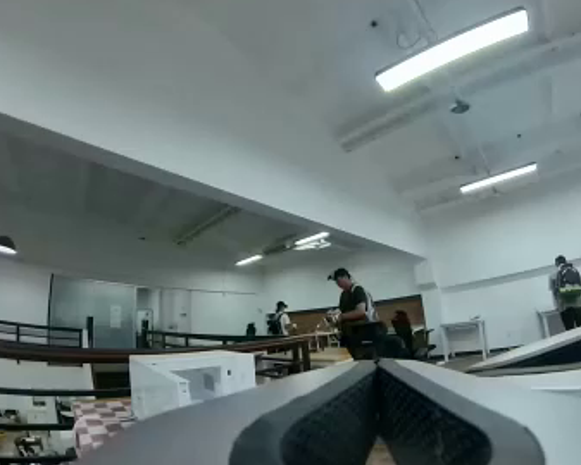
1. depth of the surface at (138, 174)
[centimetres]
186.1
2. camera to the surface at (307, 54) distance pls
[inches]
97.1
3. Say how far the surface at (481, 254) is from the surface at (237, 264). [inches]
232.4
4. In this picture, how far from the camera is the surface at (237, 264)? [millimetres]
7097
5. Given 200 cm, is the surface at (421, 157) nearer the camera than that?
No
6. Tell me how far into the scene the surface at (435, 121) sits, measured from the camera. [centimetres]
299.6
